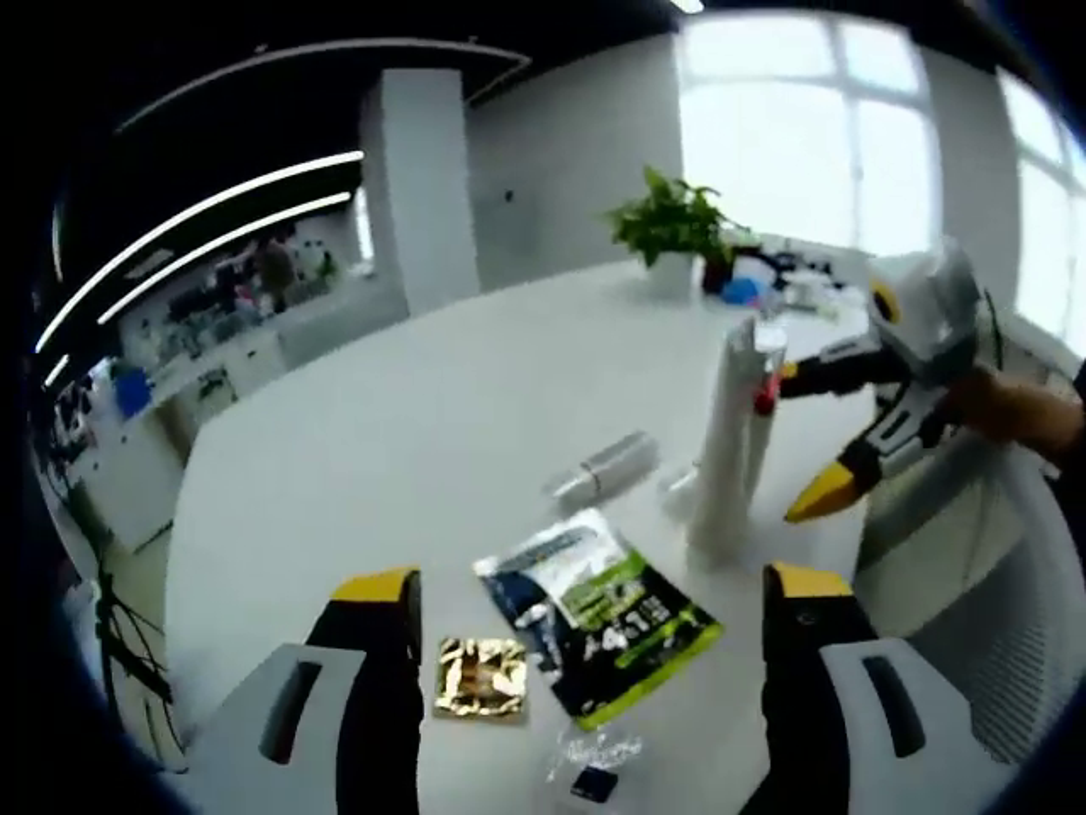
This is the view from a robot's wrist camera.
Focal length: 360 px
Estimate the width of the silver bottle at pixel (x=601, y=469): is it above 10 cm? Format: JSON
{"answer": false}
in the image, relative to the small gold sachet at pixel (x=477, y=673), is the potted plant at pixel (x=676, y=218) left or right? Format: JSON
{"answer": "right"}
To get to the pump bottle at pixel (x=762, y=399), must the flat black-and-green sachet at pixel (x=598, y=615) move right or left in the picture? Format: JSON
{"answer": "right"}
